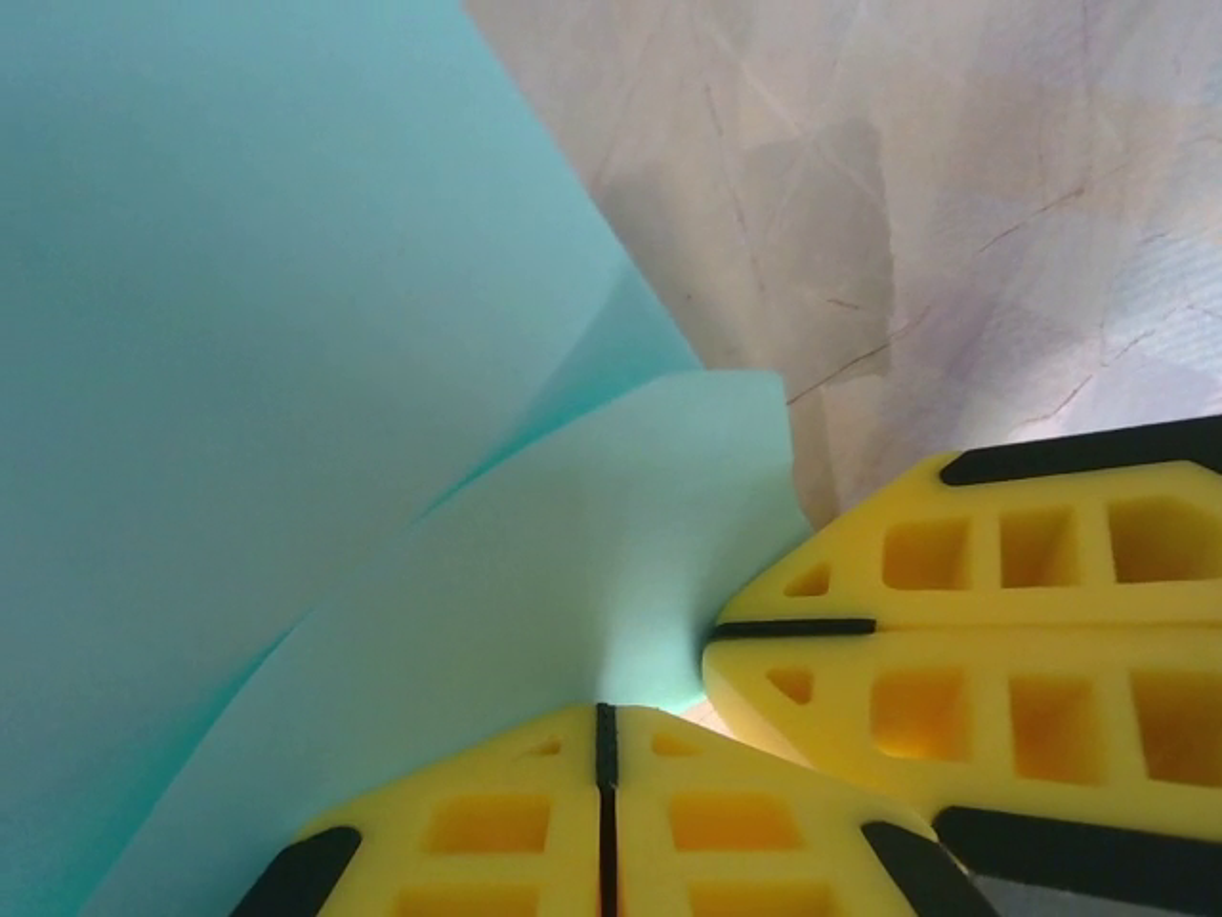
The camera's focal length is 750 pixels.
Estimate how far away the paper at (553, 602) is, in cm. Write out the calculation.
Physical size ≈ 7.3 cm
Opposite edges: (161, 799), (791, 483)
Apparent size = √((791 - 161)² + (799 - 483)²) = 705 px
Depth = focal length × physical size / apparent size = 750 × 7.3 / 705 = 7.8 cm
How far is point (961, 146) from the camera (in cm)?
8.6
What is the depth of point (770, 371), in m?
0.082
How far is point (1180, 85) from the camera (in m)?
0.112
